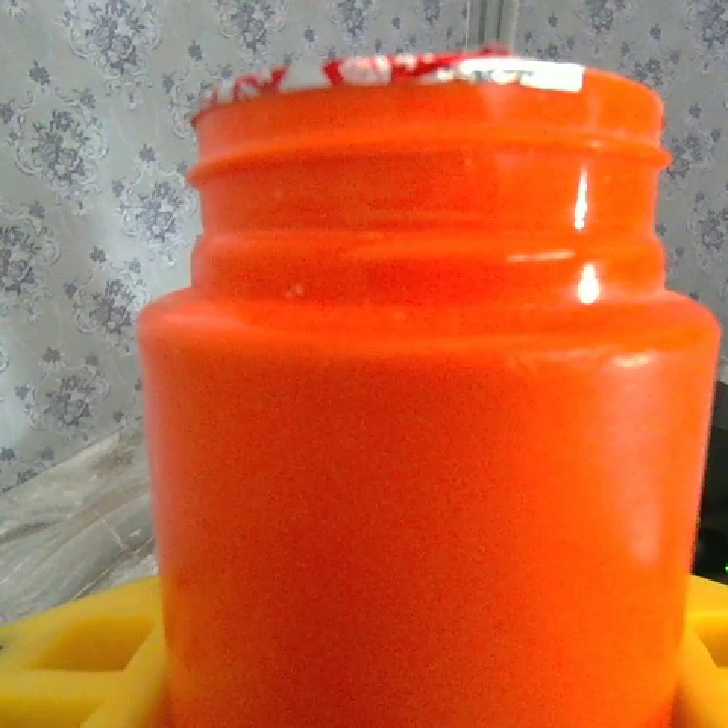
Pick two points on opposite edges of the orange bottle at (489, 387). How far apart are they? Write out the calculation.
True span: about 5.4 cm
Edges: (144, 387), (713, 387)
Span in pixels = 713 - 144 = 569 px
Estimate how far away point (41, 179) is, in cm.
41.2
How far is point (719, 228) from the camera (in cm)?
63.1
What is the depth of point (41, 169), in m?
0.41
